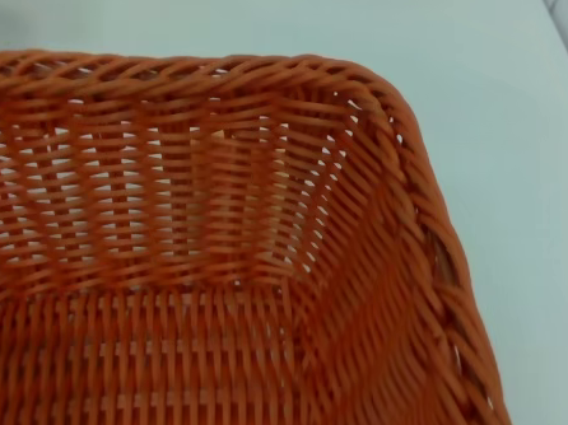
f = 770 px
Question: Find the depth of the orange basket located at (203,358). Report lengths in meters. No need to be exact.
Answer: 0.35

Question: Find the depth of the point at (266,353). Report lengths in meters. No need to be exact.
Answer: 0.35

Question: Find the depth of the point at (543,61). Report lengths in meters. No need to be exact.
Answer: 0.54

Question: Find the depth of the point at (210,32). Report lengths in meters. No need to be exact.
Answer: 0.54

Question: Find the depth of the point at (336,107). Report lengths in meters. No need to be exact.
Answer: 0.31

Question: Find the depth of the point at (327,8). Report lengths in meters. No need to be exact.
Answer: 0.57

